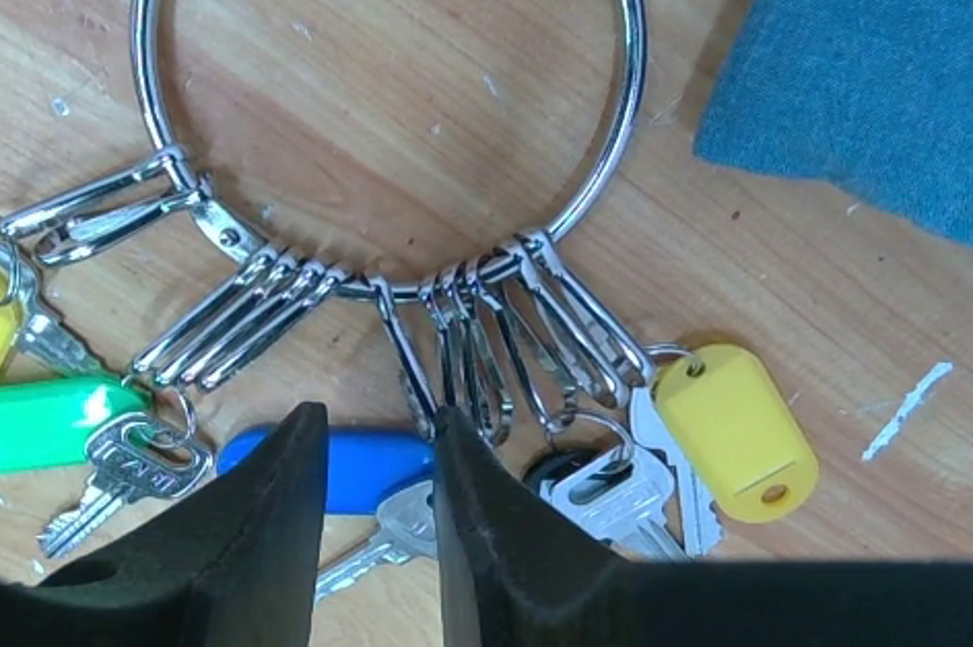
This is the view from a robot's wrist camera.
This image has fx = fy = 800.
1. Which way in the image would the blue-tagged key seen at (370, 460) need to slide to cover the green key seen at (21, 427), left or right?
Left.
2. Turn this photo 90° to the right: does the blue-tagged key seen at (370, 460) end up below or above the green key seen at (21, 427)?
Below.
